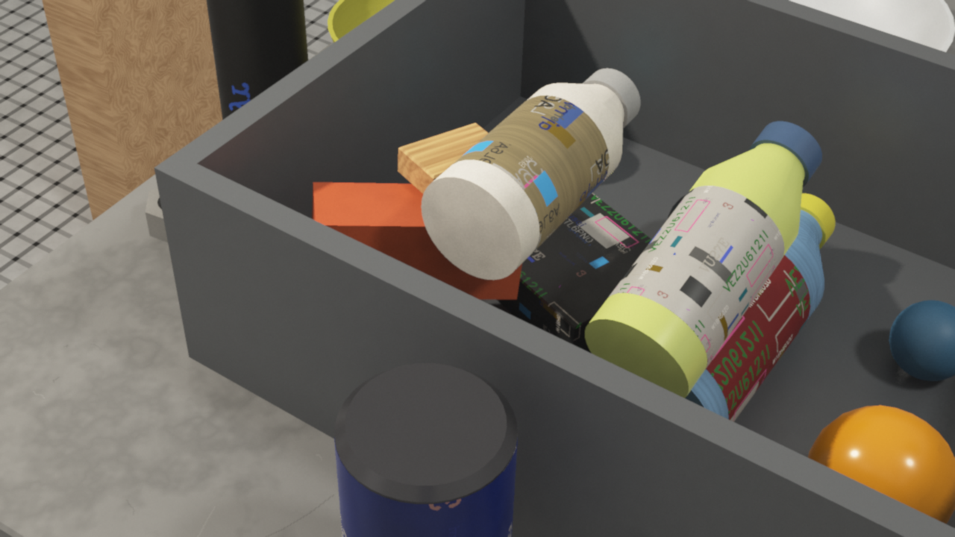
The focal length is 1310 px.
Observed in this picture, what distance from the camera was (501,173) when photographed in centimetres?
56.6

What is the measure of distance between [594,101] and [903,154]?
0.628 feet

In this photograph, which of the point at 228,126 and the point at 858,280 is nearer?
the point at 228,126

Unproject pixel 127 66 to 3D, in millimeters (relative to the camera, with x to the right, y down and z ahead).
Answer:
(-515, -298, 1932)

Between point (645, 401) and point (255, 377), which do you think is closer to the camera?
point (645, 401)

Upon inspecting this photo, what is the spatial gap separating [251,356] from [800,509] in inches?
10.95

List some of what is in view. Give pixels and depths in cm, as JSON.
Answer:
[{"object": "ball", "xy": [925, 340], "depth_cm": 62.9}]

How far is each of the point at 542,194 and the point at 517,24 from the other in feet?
0.803

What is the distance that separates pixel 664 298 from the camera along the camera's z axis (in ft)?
1.727

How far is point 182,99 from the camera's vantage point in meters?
2.071

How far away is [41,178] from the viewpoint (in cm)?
227.2

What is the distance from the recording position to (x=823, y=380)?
0.653 meters

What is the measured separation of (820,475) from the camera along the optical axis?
45.8 cm

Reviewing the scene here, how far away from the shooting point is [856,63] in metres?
0.680

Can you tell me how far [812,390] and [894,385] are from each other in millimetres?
41

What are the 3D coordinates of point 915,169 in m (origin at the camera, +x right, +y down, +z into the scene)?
(0.232, -0.052, 0.696)

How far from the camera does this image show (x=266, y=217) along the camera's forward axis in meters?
0.556
